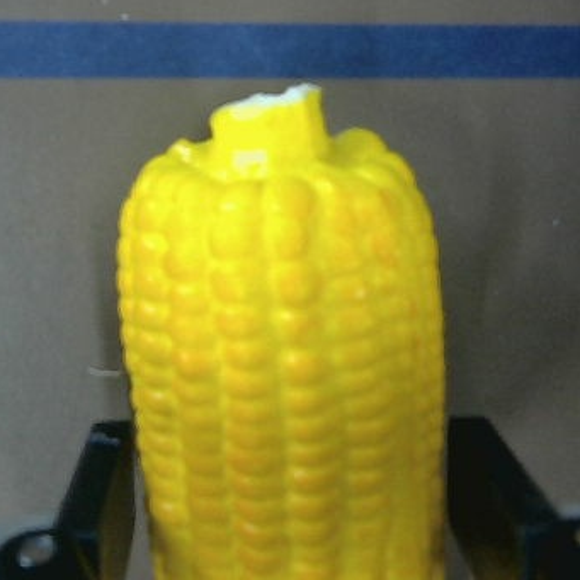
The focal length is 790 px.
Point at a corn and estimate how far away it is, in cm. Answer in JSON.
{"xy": [278, 274], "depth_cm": 10.5}
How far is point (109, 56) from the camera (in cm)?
14.1
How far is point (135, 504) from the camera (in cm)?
15.6
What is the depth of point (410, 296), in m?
0.109
